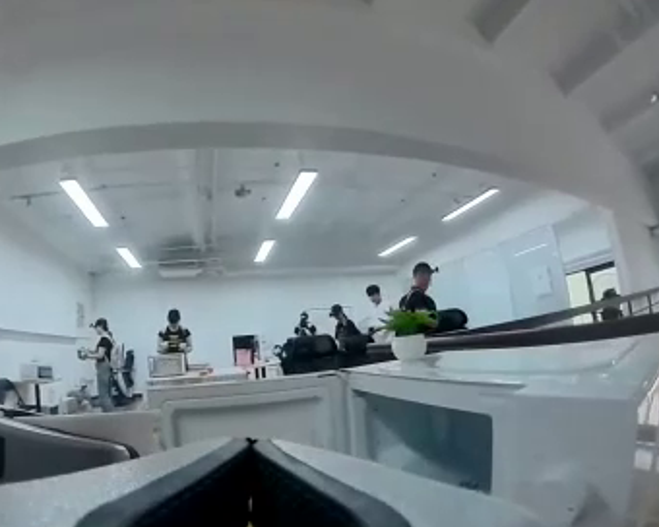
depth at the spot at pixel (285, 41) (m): 1.70
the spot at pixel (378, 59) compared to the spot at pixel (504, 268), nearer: spot at pixel (378, 59)
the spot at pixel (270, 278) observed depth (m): 5.09
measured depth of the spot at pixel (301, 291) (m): 5.25
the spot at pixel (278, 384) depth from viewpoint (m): 0.48
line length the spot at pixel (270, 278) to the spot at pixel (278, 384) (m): 4.71
